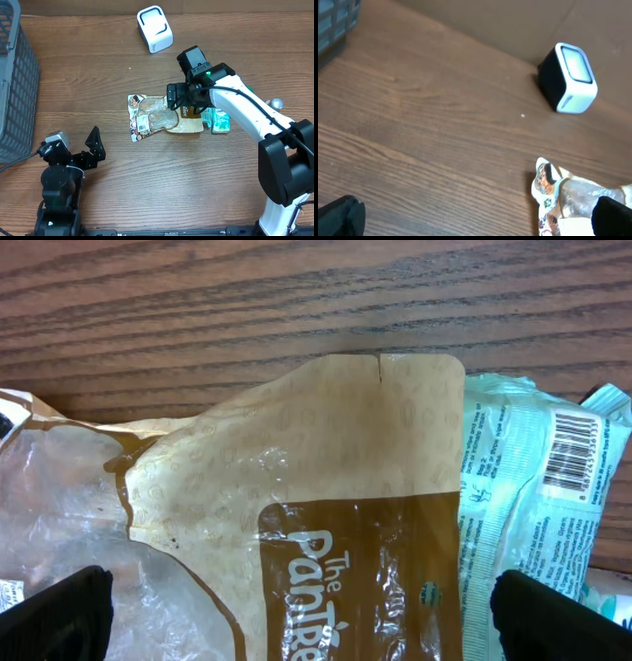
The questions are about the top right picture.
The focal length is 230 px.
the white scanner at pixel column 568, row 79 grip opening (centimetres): 10.7
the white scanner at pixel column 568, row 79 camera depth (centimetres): 42.3
